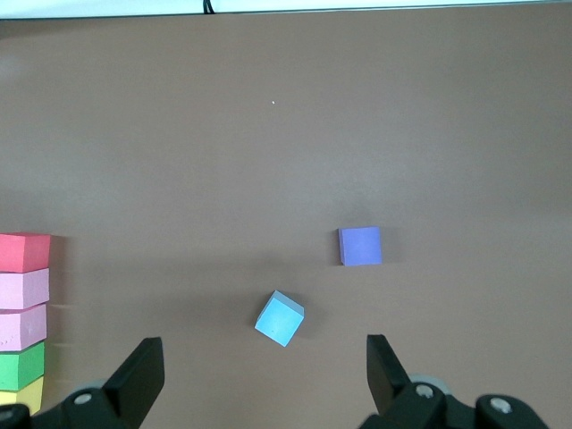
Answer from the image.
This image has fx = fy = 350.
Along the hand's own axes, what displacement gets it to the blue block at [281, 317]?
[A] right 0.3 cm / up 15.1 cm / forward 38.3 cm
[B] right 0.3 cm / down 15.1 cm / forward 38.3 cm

B

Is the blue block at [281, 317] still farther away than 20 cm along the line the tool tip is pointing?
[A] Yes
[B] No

A

